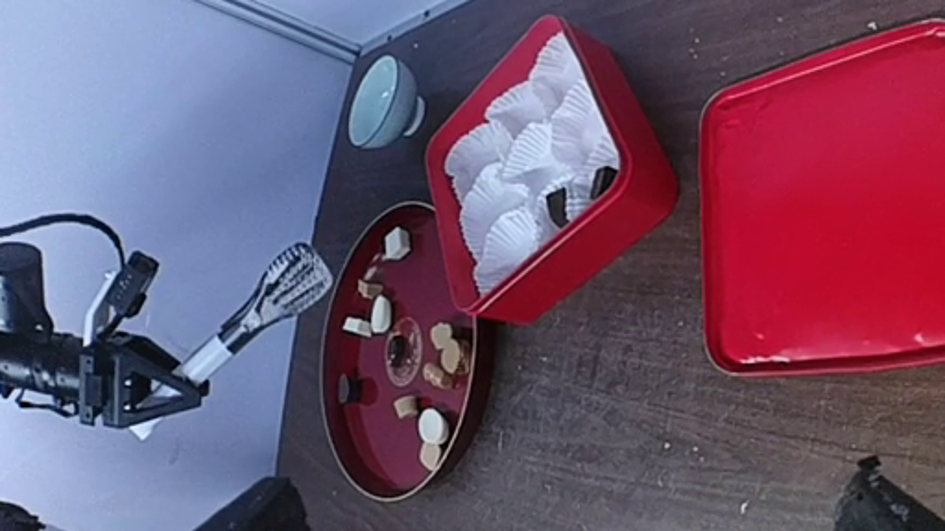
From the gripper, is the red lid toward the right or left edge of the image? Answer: Right
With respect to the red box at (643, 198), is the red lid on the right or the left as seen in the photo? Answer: Right
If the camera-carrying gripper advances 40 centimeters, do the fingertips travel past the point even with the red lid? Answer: Yes
